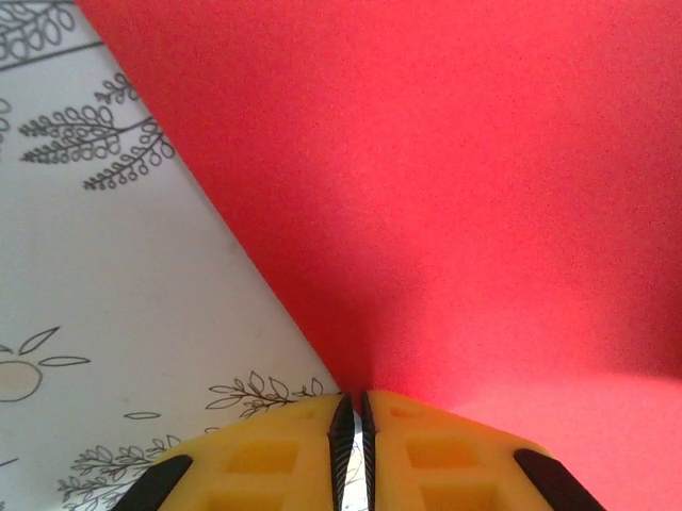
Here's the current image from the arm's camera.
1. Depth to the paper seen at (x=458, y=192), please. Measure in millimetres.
77 mm
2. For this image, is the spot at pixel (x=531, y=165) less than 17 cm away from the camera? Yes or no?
Yes
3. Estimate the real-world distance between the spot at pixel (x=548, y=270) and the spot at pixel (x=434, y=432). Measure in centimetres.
4.3 cm
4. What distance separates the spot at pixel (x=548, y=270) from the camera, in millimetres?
88 mm
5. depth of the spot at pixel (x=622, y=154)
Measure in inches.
3.2 in
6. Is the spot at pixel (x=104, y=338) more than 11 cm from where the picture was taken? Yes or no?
No
